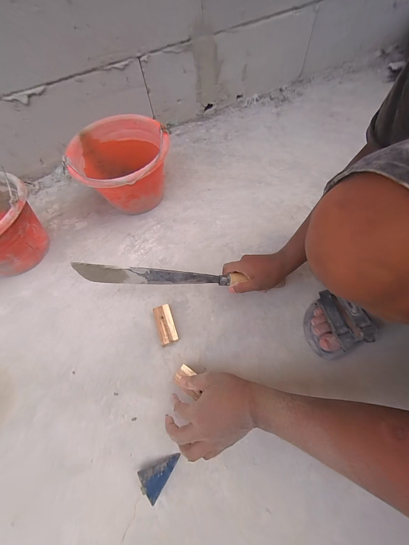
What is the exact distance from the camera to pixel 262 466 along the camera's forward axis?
0.365m

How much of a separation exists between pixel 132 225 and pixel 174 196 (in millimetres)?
154

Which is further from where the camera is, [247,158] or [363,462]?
[247,158]

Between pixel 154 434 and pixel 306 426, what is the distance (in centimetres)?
27.4

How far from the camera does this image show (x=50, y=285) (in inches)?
21.01

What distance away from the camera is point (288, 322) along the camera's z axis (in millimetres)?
464

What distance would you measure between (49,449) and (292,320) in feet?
1.680

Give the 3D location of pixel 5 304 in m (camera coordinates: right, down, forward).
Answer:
(-0.468, 0.076, 0.512)

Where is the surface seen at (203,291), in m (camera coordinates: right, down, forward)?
(-0.003, 0.043, 0.505)

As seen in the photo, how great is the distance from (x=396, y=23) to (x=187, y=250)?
110.5 cm

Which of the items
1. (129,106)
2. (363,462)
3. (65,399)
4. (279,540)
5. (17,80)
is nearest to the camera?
(363,462)

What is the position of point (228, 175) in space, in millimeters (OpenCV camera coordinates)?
(74, -302, 680)

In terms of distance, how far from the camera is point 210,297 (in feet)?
1.639

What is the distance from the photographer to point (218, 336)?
46.2 cm

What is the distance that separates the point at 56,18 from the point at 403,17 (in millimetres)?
1102

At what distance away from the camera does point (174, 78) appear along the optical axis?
2.142ft

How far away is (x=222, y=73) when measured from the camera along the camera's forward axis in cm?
69.6

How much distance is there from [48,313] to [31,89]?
550 mm

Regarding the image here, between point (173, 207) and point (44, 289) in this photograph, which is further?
point (173, 207)

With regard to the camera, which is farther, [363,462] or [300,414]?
[300,414]

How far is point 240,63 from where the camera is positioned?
69.4 centimetres

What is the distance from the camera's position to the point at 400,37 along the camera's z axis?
81.8 cm

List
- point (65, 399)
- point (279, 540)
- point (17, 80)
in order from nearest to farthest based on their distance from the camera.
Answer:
point (279, 540) < point (65, 399) < point (17, 80)
